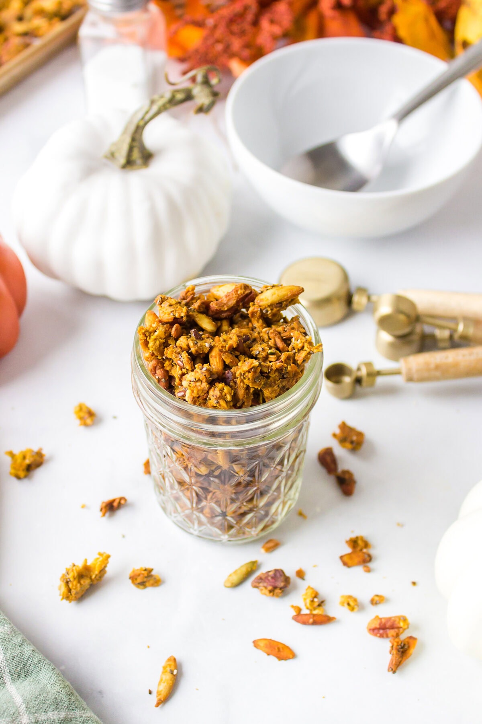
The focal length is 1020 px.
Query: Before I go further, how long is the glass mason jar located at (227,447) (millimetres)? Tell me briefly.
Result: Best guess, 102 millimetres.
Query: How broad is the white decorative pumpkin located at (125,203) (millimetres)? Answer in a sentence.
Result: I'd say 103 millimetres.
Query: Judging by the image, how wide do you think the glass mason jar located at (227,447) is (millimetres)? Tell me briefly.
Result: Probably around 60 millimetres.
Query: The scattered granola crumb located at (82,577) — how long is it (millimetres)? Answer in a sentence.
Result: I'd say 26 millimetres.
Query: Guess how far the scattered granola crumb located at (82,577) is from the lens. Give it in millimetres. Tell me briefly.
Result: Looks like 413 millimetres.
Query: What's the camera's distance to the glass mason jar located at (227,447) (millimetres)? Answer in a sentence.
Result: The glass mason jar located at (227,447) sits about 378 millimetres away.
